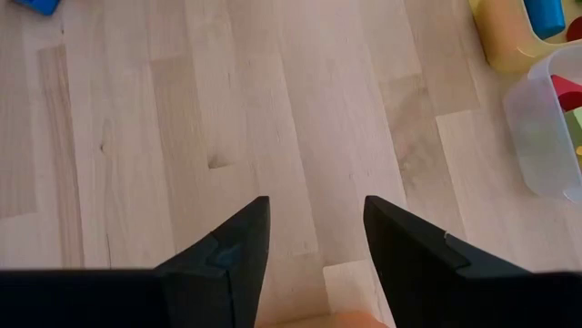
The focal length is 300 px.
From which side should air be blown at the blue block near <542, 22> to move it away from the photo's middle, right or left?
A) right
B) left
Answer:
B
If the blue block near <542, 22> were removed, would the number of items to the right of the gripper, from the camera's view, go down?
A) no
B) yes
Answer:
B
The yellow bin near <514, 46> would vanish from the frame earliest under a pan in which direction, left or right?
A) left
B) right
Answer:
A
